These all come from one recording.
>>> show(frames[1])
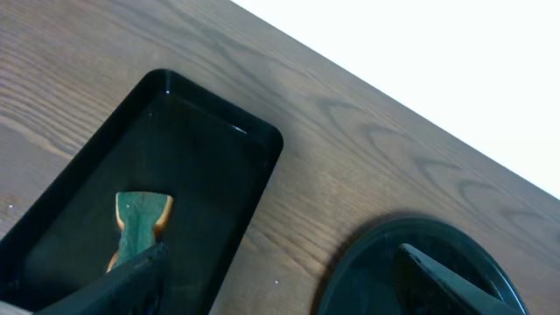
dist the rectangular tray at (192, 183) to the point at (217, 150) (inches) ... 2.2
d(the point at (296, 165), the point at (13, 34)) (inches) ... 15.4
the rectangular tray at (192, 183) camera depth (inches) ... 13.7
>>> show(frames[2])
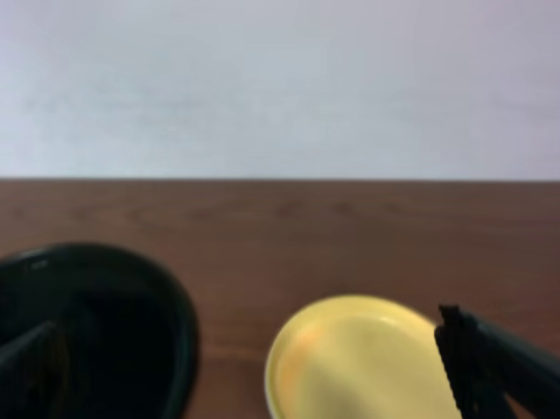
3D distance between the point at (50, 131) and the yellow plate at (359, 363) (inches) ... 23.5
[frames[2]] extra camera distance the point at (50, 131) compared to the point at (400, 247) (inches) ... 3.2
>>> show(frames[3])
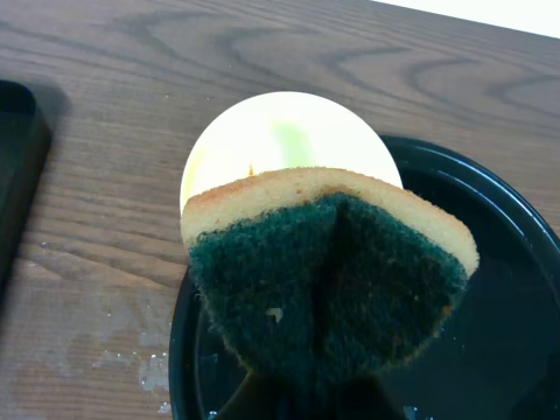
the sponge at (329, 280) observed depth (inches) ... 2.9
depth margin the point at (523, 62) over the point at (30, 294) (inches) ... 5.7
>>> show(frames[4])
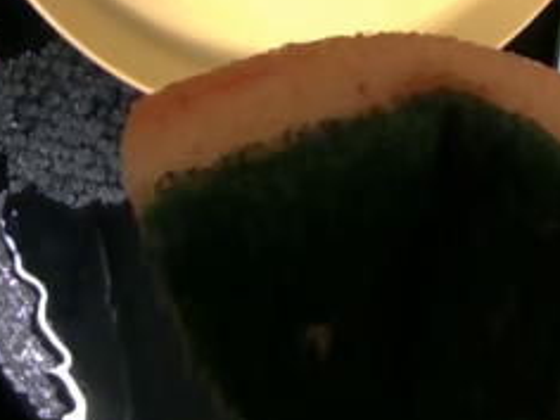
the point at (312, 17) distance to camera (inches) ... 8.6
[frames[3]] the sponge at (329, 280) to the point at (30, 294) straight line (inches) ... 11.8
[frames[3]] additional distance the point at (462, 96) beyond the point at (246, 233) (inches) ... 13.5
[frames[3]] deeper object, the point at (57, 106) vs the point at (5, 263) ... point at (57, 106)
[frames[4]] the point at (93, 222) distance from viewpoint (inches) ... 9.4
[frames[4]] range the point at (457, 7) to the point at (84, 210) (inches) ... 4.9
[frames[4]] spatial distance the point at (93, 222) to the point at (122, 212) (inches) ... 0.3
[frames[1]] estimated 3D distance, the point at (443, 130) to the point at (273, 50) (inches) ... 14.1
